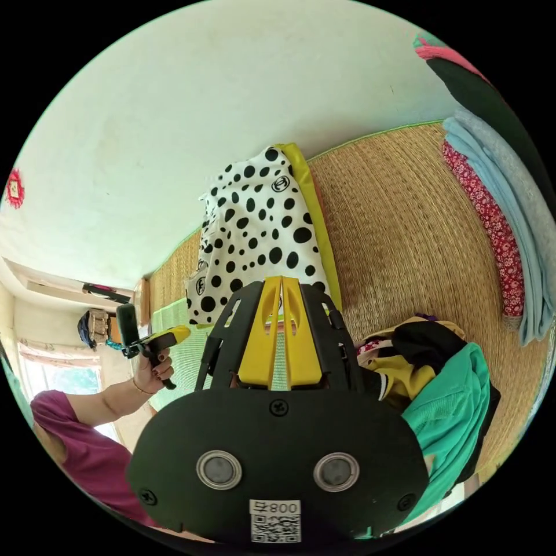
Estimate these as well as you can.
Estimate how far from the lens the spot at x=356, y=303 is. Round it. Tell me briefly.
The spot at x=356, y=303 has a depth from the camera of 28cm.
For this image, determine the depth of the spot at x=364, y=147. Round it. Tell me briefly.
The distance from the camera to the spot at x=364, y=147 is 28cm.
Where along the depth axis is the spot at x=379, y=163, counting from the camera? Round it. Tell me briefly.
The spot at x=379, y=163 sits 26cm from the camera.
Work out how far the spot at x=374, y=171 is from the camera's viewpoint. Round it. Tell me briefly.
From where the picture was taken, the spot at x=374, y=171 is about 27cm away.
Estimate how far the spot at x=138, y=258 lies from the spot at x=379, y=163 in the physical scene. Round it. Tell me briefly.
The distance separating the spot at x=379, y=163 and the spot at x=138, y=258 is roughly 116cm.
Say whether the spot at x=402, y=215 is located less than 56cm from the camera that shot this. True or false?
True
